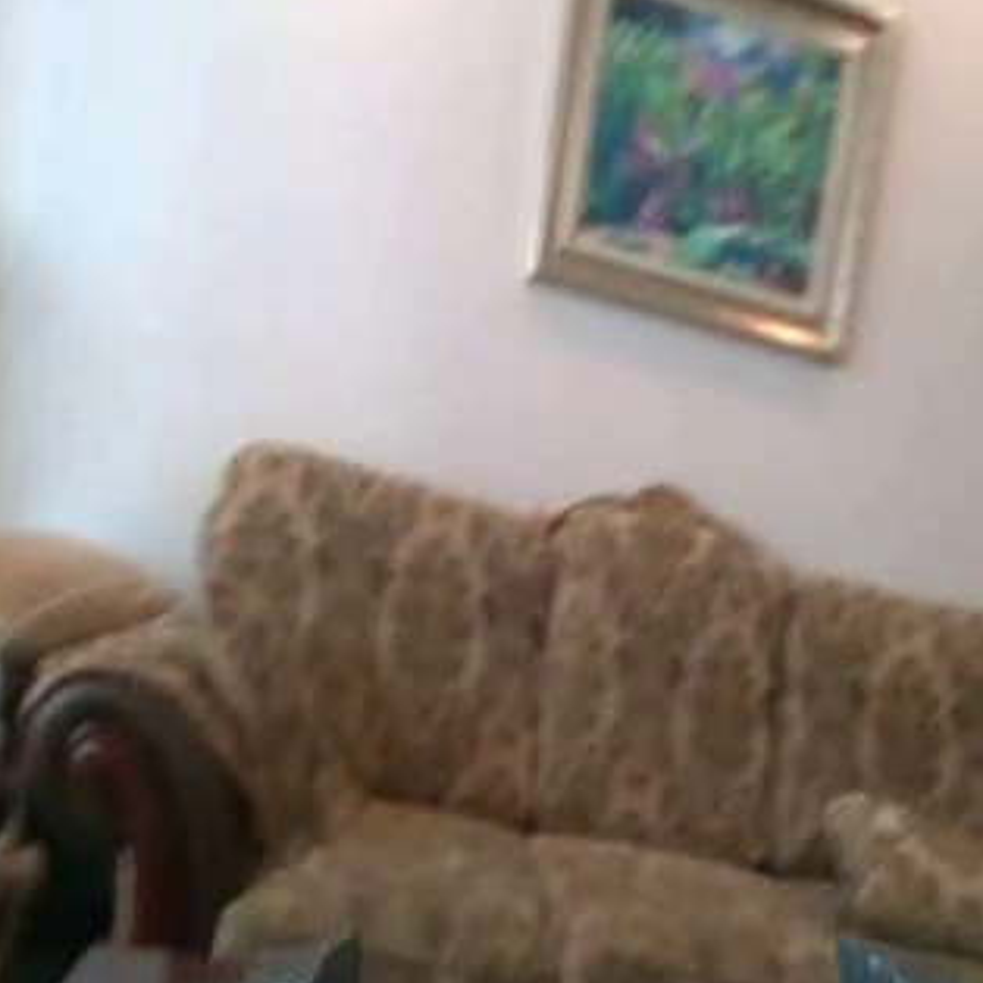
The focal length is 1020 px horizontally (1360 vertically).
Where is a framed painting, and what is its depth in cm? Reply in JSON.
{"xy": [721, 89], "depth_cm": 246.1}
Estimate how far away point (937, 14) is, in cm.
253.5
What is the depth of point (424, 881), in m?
1.665
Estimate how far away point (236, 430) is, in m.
2.381
